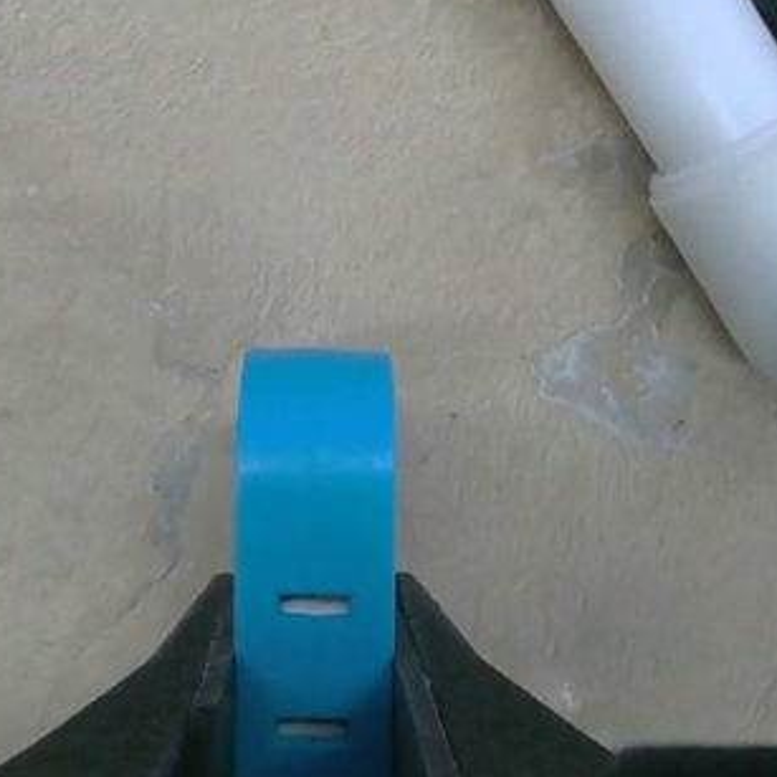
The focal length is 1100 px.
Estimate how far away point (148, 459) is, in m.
0.18
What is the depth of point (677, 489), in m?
0.20
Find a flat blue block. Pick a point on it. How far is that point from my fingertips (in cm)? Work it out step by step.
Where the fingertips would meet: at (317, 589), depth: about 14.8 cm
Flat blue block: at (315, 441), depth: about 11.2 cm
Ahead = object depth - fingertip depth = 11.2 - 14.8 = -3.6 cm
Right of the fingertips: about 0.0 cm
Down from the fingertips: about -2.1 cm
Total distance = sqrt(ahead^2 + right^2 + down^2) = sqrt((-3.6)^2 + 0.0^2 + (-2.1)^2) = 4.2 cm
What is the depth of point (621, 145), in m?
0.19
